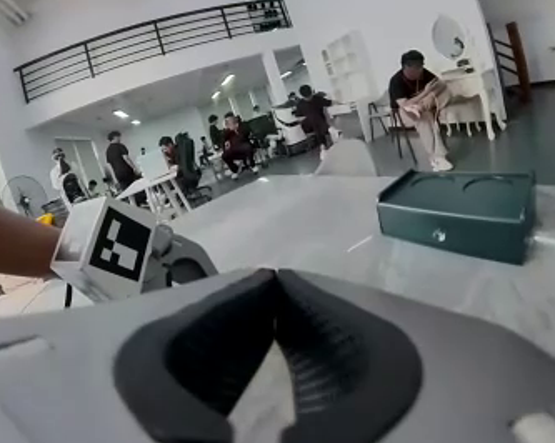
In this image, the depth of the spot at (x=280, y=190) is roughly 91 centimetres.
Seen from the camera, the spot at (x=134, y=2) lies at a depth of 350 centimetres.
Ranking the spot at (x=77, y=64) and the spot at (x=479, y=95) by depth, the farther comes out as the spot at (x=77, y=64).
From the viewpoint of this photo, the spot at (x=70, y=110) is 386 centimetres away.
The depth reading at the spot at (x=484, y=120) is 248 centimetres.
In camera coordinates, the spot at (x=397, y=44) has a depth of 300 centimetres.
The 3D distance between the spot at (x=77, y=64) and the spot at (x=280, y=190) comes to 576 centimetres.
